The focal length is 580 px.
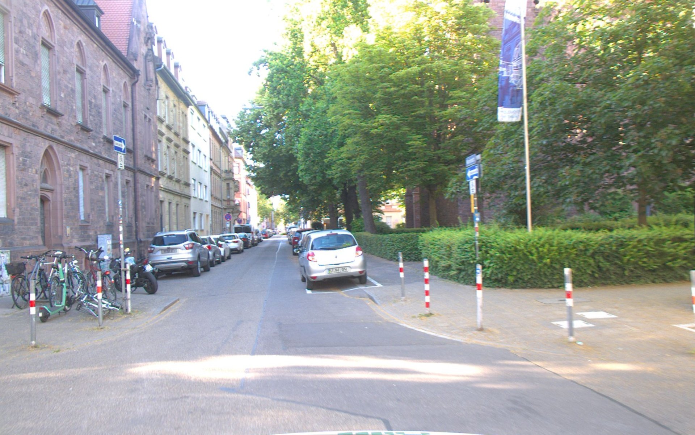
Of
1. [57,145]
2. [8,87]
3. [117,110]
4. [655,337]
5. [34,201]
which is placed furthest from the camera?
[117,110]

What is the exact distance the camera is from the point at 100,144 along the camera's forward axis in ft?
81.4

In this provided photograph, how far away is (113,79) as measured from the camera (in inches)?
1068

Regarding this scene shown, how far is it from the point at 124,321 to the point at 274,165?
35.0 meters

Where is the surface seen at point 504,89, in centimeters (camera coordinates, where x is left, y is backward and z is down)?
(-381, -1472, -298)

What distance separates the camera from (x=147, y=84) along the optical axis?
32715mm

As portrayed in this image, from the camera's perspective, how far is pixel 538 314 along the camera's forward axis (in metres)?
9.80

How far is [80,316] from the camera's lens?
11.5 m

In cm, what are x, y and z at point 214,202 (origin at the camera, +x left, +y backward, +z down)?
(1452, -6097, -112)

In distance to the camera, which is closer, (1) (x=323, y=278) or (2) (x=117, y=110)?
(1) (x=323, y=278)

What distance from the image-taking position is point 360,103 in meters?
25.0

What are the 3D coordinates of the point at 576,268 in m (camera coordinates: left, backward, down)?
(-4.84, -12.64, 1.12)

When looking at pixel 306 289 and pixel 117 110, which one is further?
pixel 117 110

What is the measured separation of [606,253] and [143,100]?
86.5 ft

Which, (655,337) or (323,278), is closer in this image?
(655,337)

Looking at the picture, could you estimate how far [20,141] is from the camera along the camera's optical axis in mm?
17197

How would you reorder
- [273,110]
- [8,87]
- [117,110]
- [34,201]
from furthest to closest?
[273,110] → [117,110] → [34,201] → [8,87]

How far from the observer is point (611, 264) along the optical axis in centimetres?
1281

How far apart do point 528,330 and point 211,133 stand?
5793 cm

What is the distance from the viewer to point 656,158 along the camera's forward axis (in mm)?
14051

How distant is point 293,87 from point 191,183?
57.9 ft

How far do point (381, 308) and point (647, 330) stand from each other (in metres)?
4.90

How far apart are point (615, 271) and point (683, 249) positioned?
5.28 ft
